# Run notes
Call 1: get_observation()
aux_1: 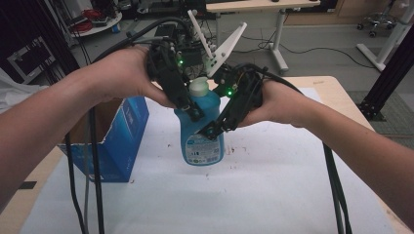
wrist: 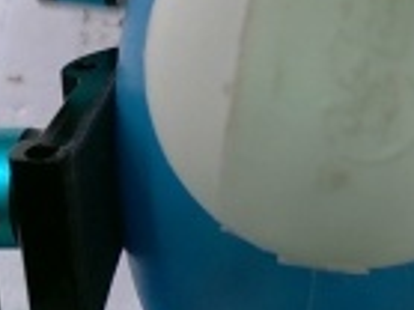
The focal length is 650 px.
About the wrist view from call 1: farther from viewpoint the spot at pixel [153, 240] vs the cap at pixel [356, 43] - The spot at pixel [153, 240]
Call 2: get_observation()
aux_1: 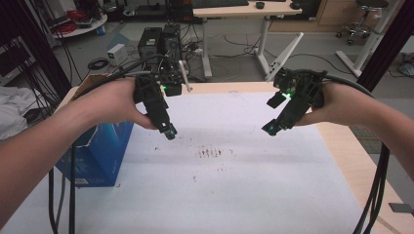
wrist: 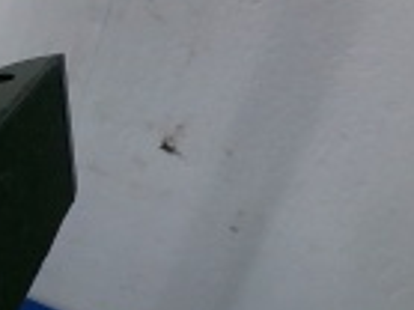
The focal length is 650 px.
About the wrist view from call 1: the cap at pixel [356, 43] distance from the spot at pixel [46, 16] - 11.0 inches
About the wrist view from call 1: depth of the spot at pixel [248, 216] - 2.7 inches
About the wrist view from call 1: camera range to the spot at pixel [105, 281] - 3.6 inches
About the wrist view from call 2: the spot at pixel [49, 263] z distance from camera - 11.4 inches
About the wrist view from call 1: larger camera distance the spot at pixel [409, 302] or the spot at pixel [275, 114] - The spot at pixel [409, 302]
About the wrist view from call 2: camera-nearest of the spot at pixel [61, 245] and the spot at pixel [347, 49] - The spot at pixel [347, 49]
